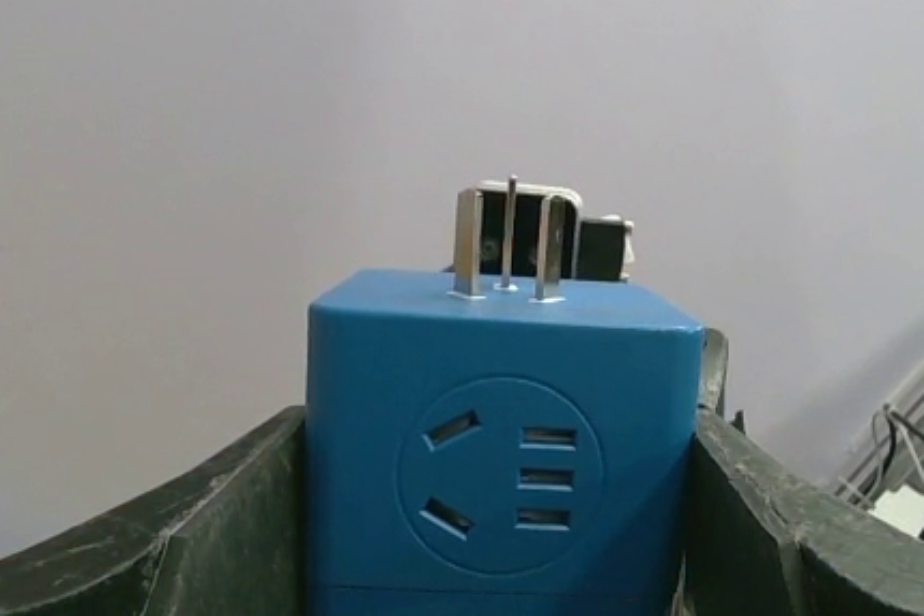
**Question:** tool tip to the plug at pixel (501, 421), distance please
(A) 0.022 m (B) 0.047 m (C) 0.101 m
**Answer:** (A) 0.022 m

